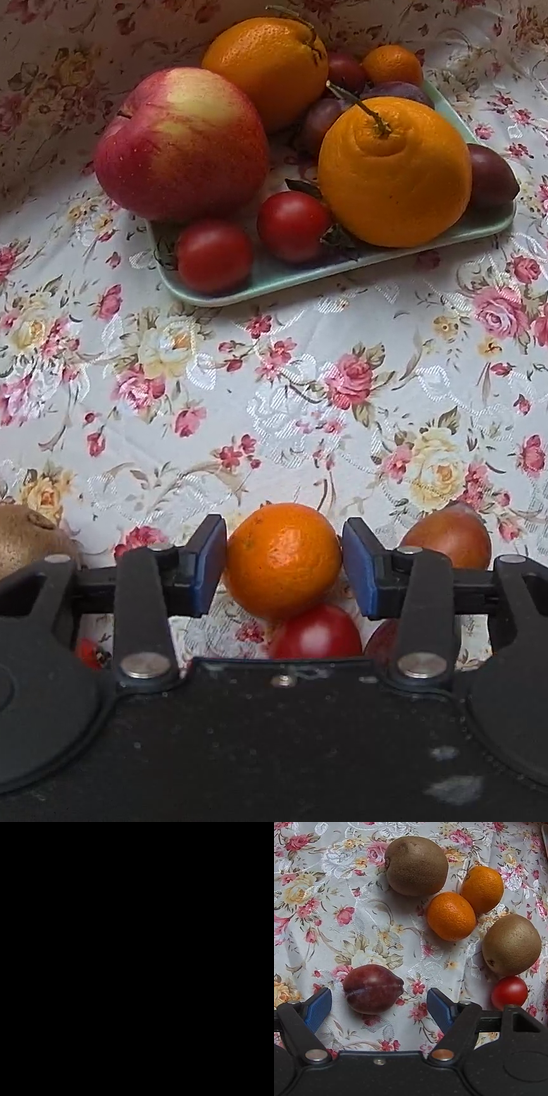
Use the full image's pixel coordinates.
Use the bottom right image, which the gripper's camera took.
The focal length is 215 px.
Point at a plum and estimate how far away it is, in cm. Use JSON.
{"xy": [373, 988], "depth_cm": 13.7}
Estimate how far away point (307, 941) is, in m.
0.164
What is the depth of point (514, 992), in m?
0.152
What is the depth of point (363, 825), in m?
0.192
